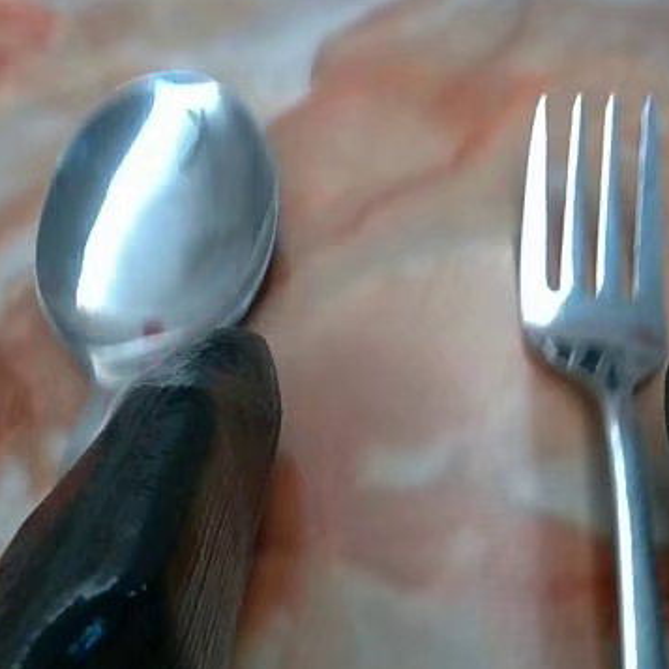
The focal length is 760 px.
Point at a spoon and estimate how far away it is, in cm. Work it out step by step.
Pixel: (152, 207)
Opposite edges: (47, 314), (263, 137)
Span in the image = √((263 − 47)² + (314 − 137)²) = 279 px
True span ≈ 4.8 cm
Distance = focal length × true span / span in the image = 760 × 4.8 / 279 = 13.1 cm
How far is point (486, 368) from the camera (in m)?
0.115
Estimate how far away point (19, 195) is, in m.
0.140
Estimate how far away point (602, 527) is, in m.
0.096
